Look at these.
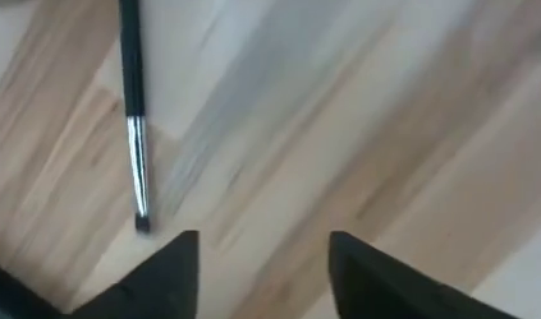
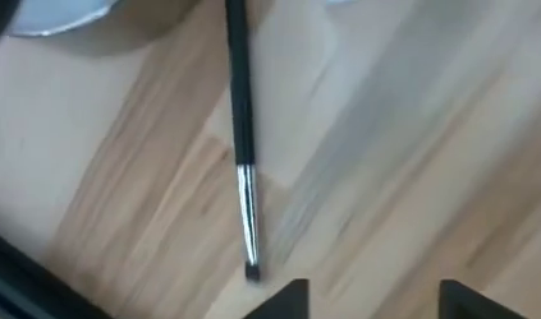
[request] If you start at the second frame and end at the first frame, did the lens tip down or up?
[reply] down
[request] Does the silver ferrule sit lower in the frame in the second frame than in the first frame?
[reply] yes
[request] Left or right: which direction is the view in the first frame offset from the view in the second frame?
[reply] right
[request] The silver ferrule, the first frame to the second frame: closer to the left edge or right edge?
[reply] right edge
